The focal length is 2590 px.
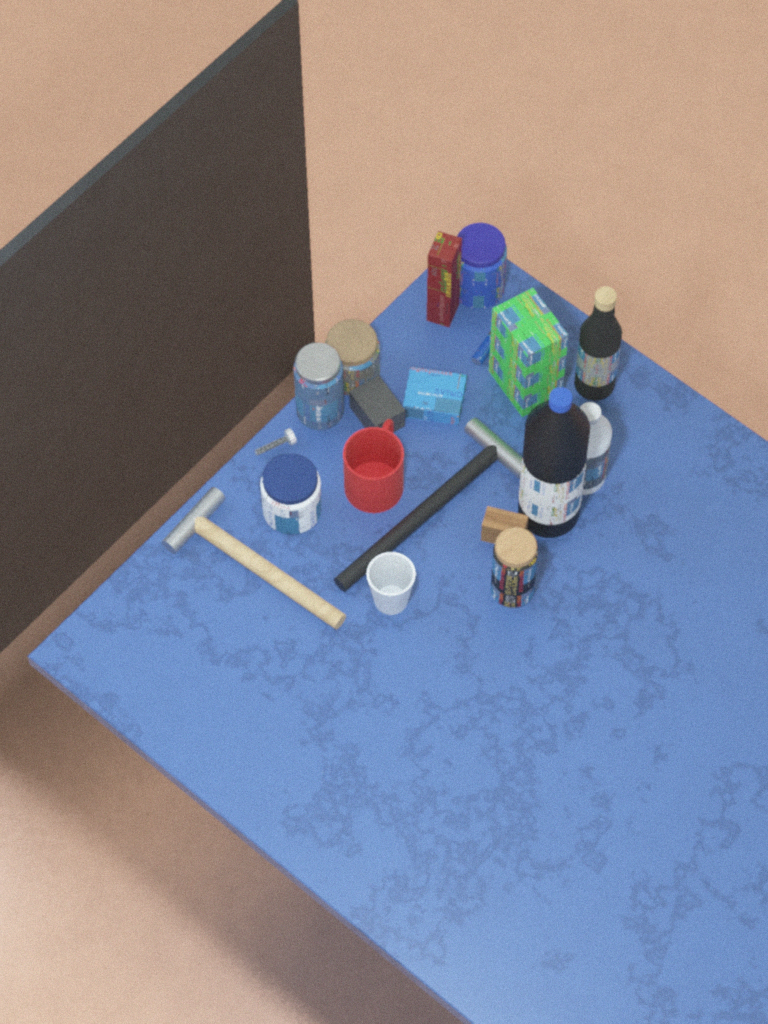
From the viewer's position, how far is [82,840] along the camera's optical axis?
4.196m

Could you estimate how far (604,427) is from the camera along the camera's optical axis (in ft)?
11.797

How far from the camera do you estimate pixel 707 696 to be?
3551 millimetres

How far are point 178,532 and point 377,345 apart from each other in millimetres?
398

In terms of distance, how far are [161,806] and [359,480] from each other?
866 millimetres

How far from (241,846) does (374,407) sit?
0.862 m

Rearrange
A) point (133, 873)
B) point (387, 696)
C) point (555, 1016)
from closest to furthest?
point (555, 1016)
point (387, 696)
point (133, 873)

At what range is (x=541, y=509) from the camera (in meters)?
3.602

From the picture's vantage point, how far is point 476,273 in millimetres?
3770

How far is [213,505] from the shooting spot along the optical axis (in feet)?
12.050

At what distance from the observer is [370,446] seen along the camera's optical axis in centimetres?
368.7

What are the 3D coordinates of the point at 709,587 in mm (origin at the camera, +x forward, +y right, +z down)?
(3632, 456, 106)

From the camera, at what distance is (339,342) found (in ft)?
12.198

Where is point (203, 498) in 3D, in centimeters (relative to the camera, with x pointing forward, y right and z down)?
(367.5, -25.6, -1.9)

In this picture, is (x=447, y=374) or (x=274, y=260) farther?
(x=274, y=260)

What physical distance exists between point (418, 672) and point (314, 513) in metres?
0.274

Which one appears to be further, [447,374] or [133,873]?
[133,873]
